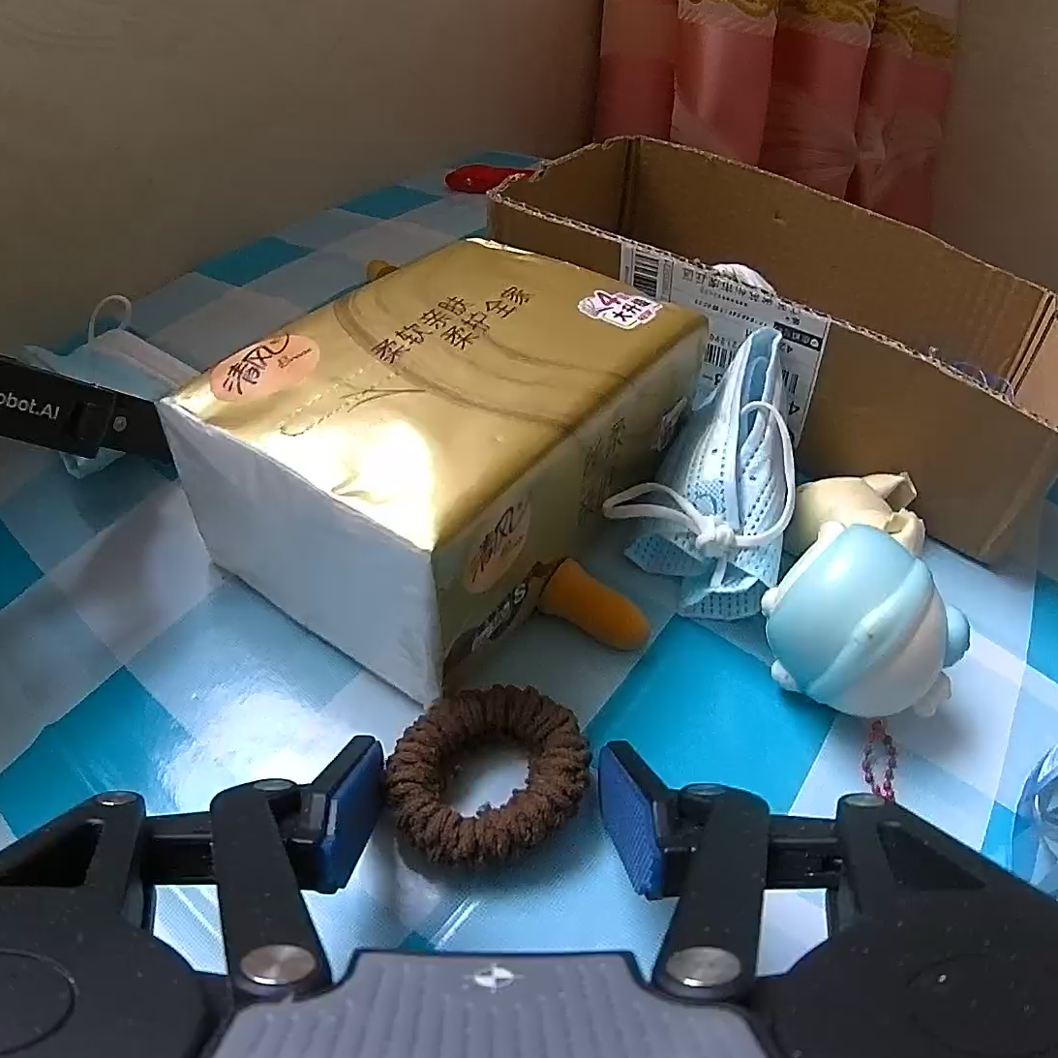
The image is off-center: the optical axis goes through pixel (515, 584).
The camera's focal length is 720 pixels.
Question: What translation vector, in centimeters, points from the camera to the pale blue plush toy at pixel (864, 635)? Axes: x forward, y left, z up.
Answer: (14.8, -8.3, -1.1)

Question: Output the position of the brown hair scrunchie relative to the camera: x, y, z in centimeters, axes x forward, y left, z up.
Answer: (15.1, 1.5, -3.5)

